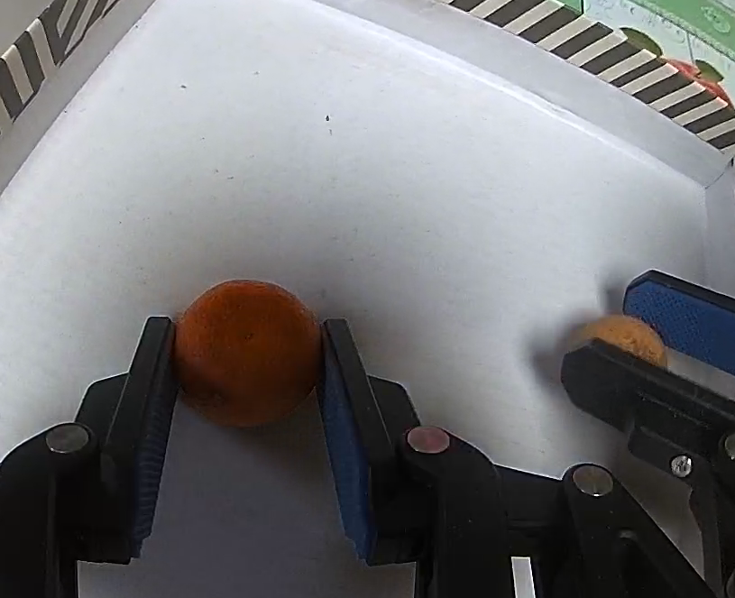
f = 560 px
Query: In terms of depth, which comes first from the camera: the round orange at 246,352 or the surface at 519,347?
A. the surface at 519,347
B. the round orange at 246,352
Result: B
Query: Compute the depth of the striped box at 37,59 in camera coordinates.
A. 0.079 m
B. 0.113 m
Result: B
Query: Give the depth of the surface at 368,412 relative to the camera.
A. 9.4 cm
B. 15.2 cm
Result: A
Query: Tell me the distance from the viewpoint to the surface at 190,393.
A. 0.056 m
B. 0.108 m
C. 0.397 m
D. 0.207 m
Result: B
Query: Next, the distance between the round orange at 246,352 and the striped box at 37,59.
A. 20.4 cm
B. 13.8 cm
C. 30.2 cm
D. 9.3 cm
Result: D
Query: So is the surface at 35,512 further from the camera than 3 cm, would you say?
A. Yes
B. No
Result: A
